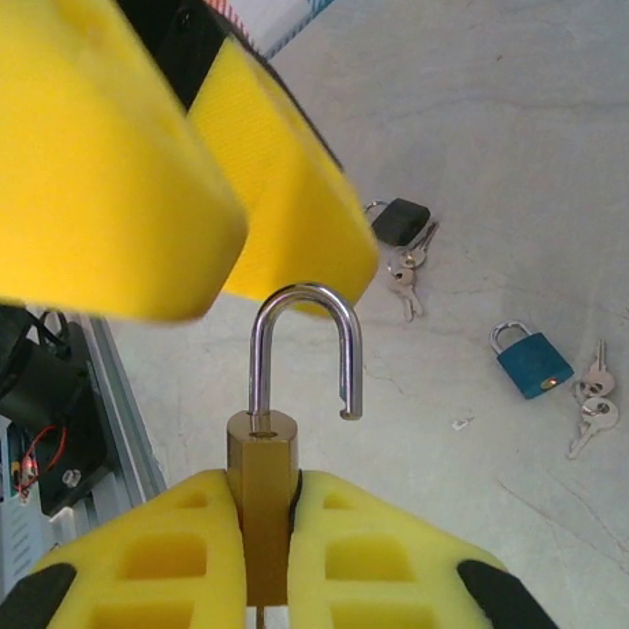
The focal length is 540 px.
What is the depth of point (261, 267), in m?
0.108
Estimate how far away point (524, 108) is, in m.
0.366
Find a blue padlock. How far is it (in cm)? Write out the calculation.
Pixel: (535, 358)
Edges: (506, 372), (547, 340)
Apparent size = sqrt((547 - 506)^2 + (372 - 340)^2) = 52 px
Actual size: about 2.4 cm
Distance from the camera = focal length * actual size / apparent size = 540 * 2.4 / 52 = 24.9 cm
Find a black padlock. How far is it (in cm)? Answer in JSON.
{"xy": [399, 220], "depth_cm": 35.2}
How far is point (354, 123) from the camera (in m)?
0.473
